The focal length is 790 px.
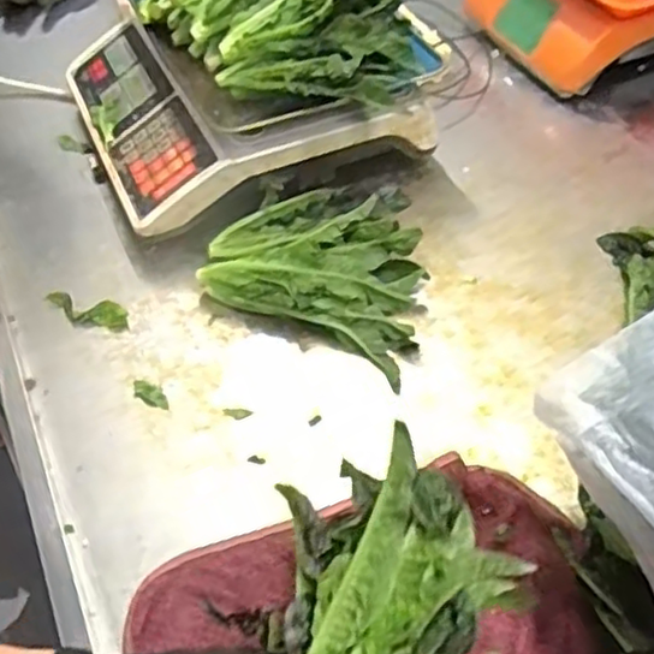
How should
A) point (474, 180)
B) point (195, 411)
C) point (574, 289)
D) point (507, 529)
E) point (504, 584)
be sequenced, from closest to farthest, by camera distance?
1. point (504, 584)
2. point (507, 529)
3. point (195, 411)
4. point (574, 289)
5. point (474, 180)

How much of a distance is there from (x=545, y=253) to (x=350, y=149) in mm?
208

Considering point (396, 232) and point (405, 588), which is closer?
point (405, 588)

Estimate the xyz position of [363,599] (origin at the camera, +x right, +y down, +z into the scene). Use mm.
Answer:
(16, 123, 360)

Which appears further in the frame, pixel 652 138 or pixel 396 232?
pixel 652 138

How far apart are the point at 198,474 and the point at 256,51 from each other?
37.7 cm

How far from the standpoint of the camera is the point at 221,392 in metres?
0.636

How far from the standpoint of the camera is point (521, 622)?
0.503 metres

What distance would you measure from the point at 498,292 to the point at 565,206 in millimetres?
135

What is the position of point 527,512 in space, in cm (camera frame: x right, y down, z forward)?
(13.6, 12.8, 55.5)

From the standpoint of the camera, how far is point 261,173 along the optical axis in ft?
2.411

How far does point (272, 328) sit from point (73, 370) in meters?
0.173

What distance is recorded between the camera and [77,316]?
689 mm

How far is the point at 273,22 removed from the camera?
2.299 ft

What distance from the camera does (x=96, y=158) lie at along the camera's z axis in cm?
83.8

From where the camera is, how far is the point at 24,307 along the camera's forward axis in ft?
2.309

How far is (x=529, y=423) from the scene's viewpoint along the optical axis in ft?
2.019

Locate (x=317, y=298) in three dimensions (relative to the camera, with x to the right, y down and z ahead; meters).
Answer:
(-0.009, -0.024, 0.671)

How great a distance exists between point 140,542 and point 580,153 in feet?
1.897

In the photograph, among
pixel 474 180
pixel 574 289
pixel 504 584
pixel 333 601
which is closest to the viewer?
pixel 333 601

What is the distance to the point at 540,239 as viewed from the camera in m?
0.742

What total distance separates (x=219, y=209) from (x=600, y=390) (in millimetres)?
419
